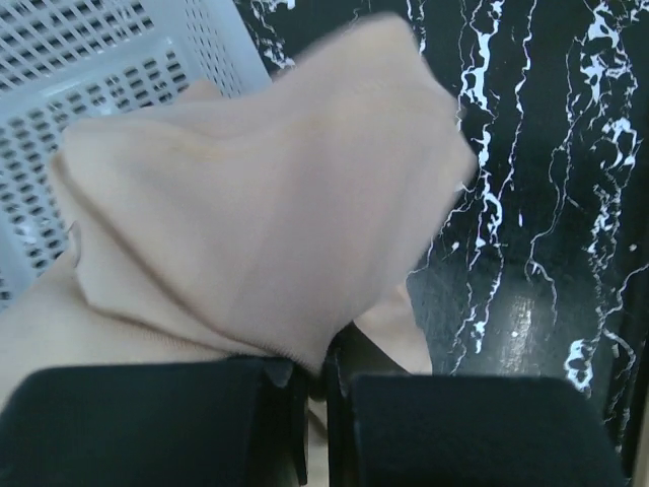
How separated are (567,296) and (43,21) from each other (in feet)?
1.441

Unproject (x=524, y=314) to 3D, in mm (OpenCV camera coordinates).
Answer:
(167, 56, 329)

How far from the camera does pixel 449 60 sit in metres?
0.322

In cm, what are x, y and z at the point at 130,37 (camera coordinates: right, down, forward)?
(-14.5, -15.6, 29.0)

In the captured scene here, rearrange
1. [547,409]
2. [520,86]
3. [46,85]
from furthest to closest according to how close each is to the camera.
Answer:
[520,86]
[46,85]
[547,409]

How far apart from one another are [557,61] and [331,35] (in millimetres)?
190

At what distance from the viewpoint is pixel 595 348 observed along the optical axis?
33.3 cm

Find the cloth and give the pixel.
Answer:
(264, 213)

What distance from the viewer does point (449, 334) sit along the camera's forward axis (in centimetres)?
32.6

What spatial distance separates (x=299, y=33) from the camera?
0.316 meters

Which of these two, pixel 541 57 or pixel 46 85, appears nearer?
pixel 46 85

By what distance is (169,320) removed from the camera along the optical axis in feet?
0.291

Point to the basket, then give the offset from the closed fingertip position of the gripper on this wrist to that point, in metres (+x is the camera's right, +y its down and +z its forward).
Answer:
(91, 61), offset (-0.174, -0.159, 0.145)

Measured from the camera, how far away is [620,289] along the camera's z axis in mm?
333

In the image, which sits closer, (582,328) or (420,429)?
(420,429)

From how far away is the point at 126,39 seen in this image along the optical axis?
0.954 feet

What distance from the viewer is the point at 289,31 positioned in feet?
1.034

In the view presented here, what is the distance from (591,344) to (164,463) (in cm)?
38.9

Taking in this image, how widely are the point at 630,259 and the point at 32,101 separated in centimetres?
49.9
